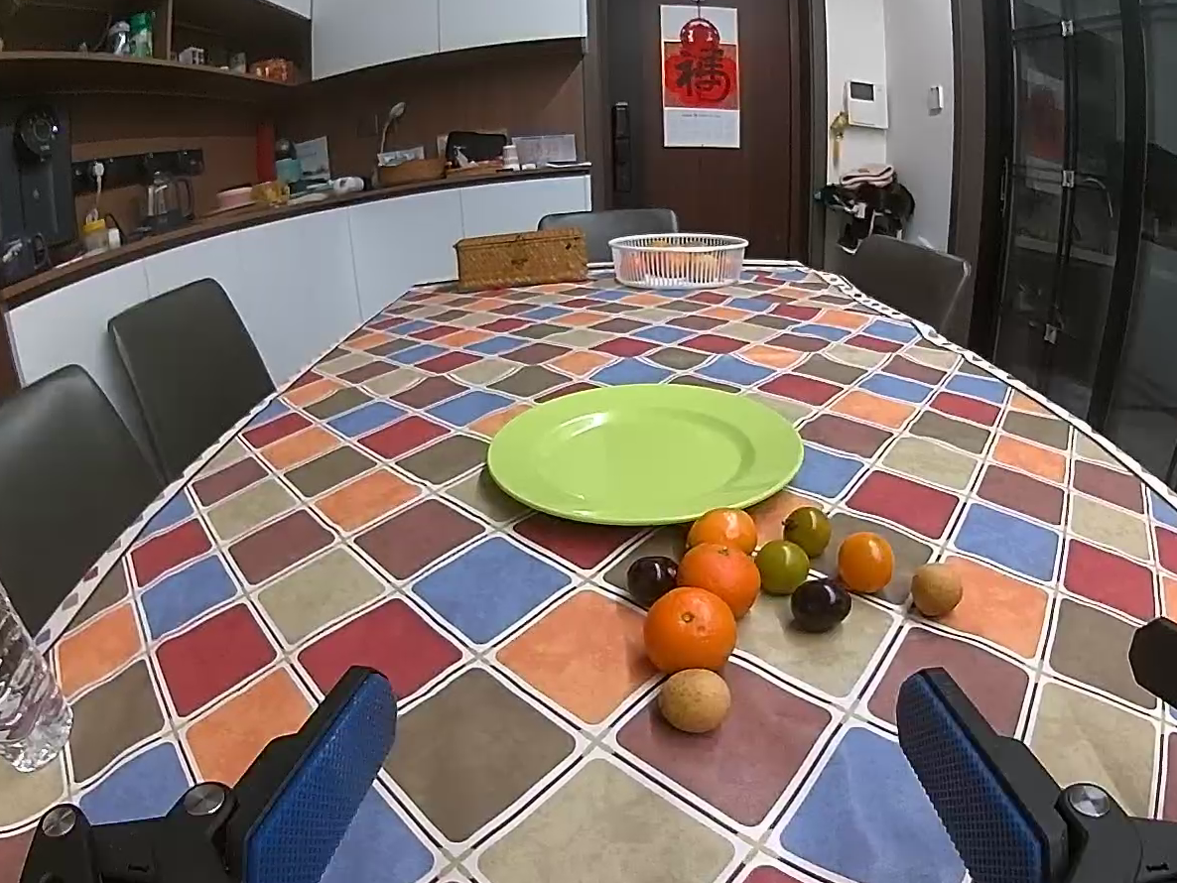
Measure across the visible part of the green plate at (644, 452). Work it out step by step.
True span ≈ 21.9 cm
Edge pixels: (487, 459), (803, 450)
Span in pixels = √((803 − 487)² + (459 − 450)²) = 316 px
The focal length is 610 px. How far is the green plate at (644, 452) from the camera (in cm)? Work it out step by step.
Distance from the camera = focal length × true span / span in pixels = 610 × 21.9 / 316 = 42.3 cm
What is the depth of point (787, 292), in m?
1.019
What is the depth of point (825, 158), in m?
2.201
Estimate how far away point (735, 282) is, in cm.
108.2
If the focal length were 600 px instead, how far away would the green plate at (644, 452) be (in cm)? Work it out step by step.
Distance from the camera = focal length × true span / span in pixels = 600 × 21.9 / 316 = 41.6 cm
